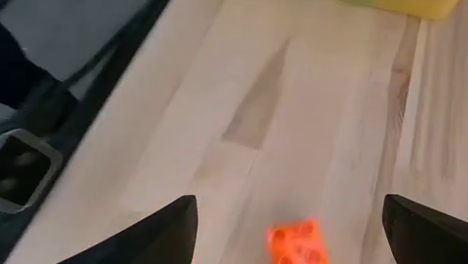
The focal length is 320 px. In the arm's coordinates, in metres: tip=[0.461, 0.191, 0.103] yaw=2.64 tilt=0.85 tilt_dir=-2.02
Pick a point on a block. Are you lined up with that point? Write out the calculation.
Block: pixel (296, 250)
Spot straight below the gripper: (292, 252)
Offset right in the image ≈ 0.002 m
Offset up in the image ≈ 0.001 m
Image right, in the arm's axes = (cos(yaw), sin(yaw)) = (cos(2.64), sin(2.64)) = (-0.877, 0.481)
Image up, in the arm's axes = (-sin(yaw), cos(yaw)) = (-0.481, -0.877)
Move = offset right · image right + offset up · image up = 0.002 · (-0.877, 0.481) + 0.001 · (-0.481, -0.877) = (-0.002, 0.000) m
Target = tip + move = (0.461, 0.191) + (-0.002, 0.000) = (0.459, 0.191) m
Length of the move = √((-0.002)² + 0.000²) = 0.002 m
Lined up (within 0.02 m)? 0.002 < 0.02, so yes
